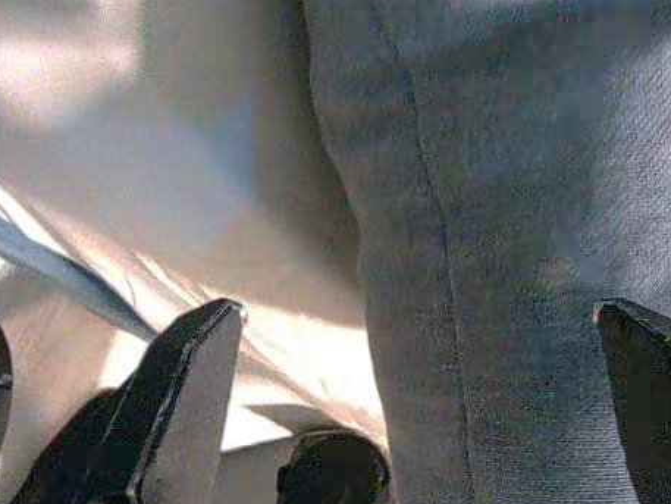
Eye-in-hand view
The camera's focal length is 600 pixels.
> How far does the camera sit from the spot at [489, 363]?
13 cm
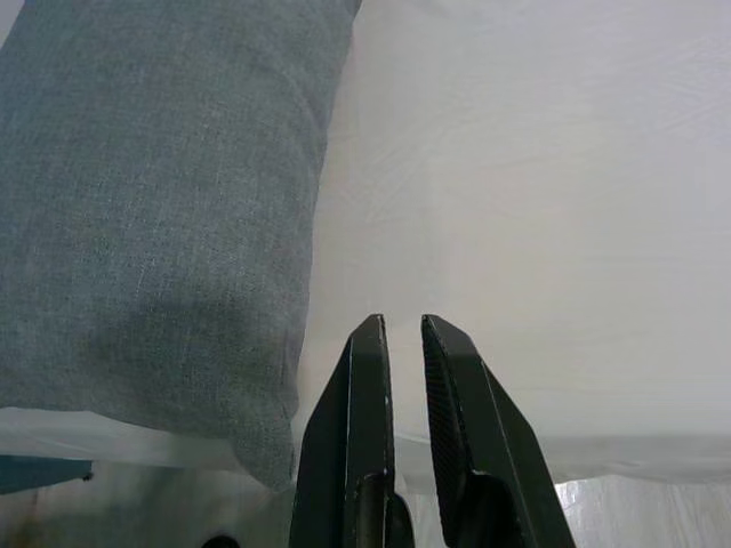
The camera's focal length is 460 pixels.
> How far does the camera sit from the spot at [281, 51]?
26 cm
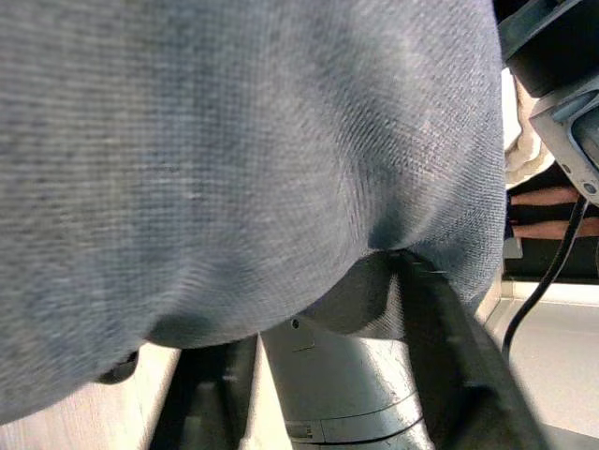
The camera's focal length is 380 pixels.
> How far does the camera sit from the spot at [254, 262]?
6 cm
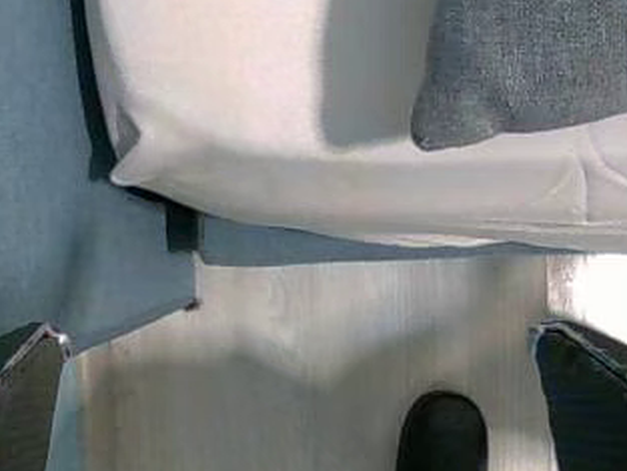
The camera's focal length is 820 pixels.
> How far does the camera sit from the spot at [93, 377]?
69 cm
